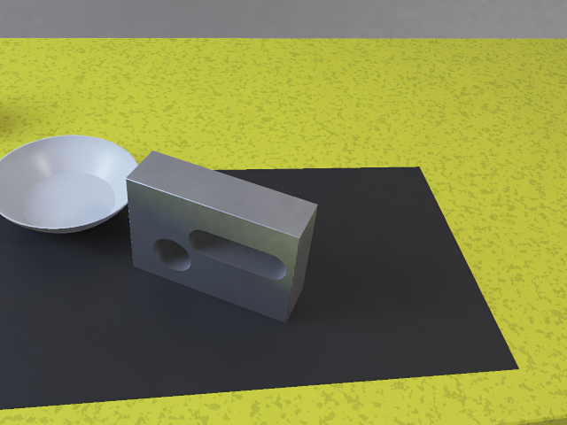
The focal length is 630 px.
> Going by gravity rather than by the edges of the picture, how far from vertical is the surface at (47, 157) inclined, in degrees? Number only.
42
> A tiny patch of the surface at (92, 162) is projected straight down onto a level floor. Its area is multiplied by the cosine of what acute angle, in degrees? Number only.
45
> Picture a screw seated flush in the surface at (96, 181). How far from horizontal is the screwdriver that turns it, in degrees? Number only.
88
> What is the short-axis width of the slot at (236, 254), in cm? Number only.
3.1
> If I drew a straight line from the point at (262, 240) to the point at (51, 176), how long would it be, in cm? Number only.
30.1
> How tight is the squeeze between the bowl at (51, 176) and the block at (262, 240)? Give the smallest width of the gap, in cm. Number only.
3.0
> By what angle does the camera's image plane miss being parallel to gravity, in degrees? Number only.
42
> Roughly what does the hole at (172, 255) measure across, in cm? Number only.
4.0
